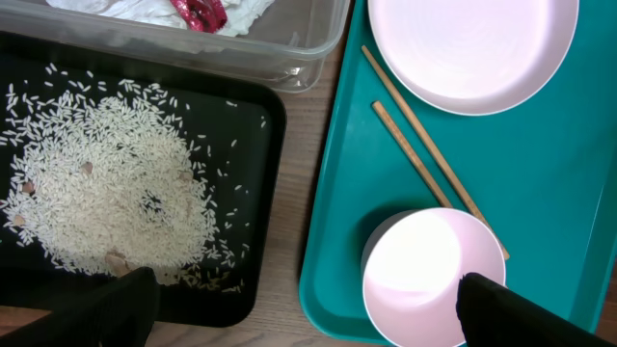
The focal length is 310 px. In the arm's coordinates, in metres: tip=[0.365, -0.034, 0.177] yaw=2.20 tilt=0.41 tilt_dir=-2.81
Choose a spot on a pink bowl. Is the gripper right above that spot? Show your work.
Pink bowl: pixel (431, 245)
Spot straight below the gripper: (281, 198)
Error right in the image ≈ 0.138 m
Error up in the image ≈ -0.043 m
Image right, in the arm's axes = (cos(yaw), sin(yaw)) = (cos(2.20), sin(2.20)) = (-0.589, 0.808)
Image up, in the arm's axes = (-sin(yaw), cos(yaw)) = (-0.808, -0.589)
Move = error right × image right + error up × image up = 0.138 × (-0.589, 0.808) + (-0.043) × (-0.808, -0.589) = (-0.047, 0.137) m
Target = tip + move = (0.365, -0.034) + (-0.047, 0.137) = (0.318, 0.103) m
Distance to move = √((-0.047)² + 0.137²) = 0.145 m
Lined up (within 0.02 m)? 0.145 ≥ 0.02, so no
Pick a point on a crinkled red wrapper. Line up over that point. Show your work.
Crinkled red wrapper: pixel (208, 23)
Spot straight below the gripper: (281, 198)
Error right in the image ≈ -0.055 m
Error up in the image ≈ 0.133 m
Image right, in the arm's axes = (cos(yaw), sin(yaw)) = (cos(2.20), sin(2.20)) = (-0.589, 0.808)
Image up, in the arm's axes = (-sin(yaw), cos(yaw)) = (-0.808, -0.589)
Move = error right × image right + error up × image up = -0.055 × (-0.589, 0.808) + 0.133 × (-0.808, -0.589) = (-0.075, -0.123) m
Target = tip + move = (0.365, -0.034) + (-0.075, -0.123) = (0.290, -0.157) m
Distance to move = √((-0.075)² + (-0.123)²) = 0.144 m
Lined up already (within 0.02 m)? 0.144 ≥ 0.02, so no
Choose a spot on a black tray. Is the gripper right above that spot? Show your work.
Black tray: pixel (37, 287)
Spot straight below the gripper: (281, 198)
Error right in the image ≈ -0.196 m
Error up in the image ≈ -0.070 m
Image right, in the arm's axes = (cos(yaw), sin(yaw)) = (cos(2.20), sin(2.20)) = (-0.589, 0.808)
Image up, in the arm's axes = (-sin(yaw), cos(yaw)) = (-0.808, -0.589)
Move = error right × image right + error up × image up = -0.196 × (-0.589, 0.808) + (-0.070) × (-0.808, -0.589) = (0.172, -0.117) m
Target = tip + move = (0.365, -0.034) + (0.172, -0.117) = (0.537, -0.151) m
Distance to move = √(0.172² + (-0.117)²) = 0.208 m
Lined up (within 0.02 m)? 0.208 ≥ 0.02, so no
